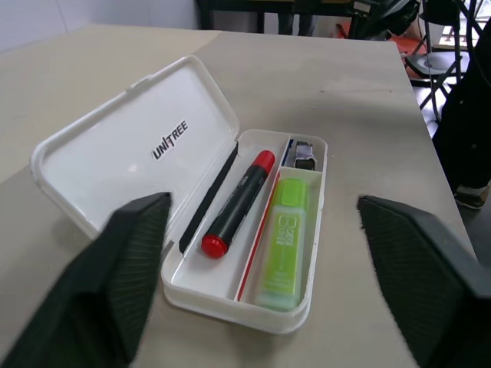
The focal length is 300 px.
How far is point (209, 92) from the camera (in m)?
0.278
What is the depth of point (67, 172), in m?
0.148
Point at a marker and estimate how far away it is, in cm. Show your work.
Pixel: (238, 202)
Opposite edges: (228, 198), (249, 209)
Span in the image = sqrt((249 - 228)**2 + (209 - 198)**2) = 24 px
Physical span ~ 1.8 cm
Depth = focal length * physical span / span in the image = 300 * 1.8 / 24 = 22.5 cm
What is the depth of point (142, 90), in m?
0.200
